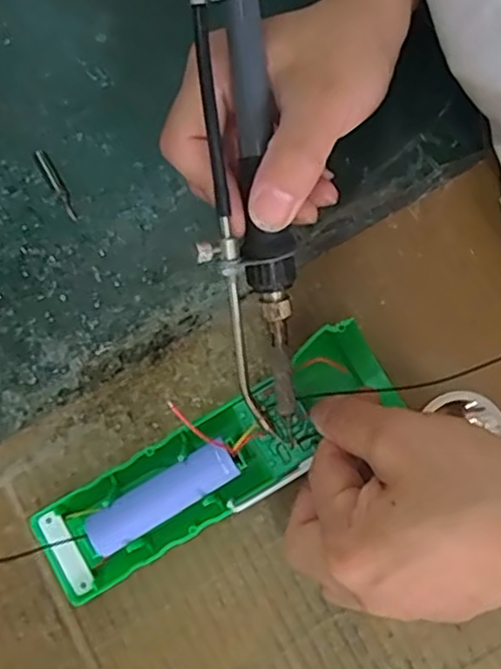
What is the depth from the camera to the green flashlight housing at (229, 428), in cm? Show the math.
Edges: (53, 570), (376, 359)
Real size across the view ≈ 16.3 cm
Apparent size = √((376 - 53)² + (570 - 359)²) = 386 px
Focal length ≈ 680 px
Distance from the camera = focal length · real size / apparent size = 680 · 16.3 / 386 = 28.7 cm
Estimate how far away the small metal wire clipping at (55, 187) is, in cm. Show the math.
Edges: (37, 150), (77, 220)
Real size across the view ≈ 4.0 cm
Apparent size = √((77 - 37)² + (220 - 150)²) = 81 px
Distance from the camera = focal length · real size / apparent size = 680 · 4.0 / 81 = 33.6 cm
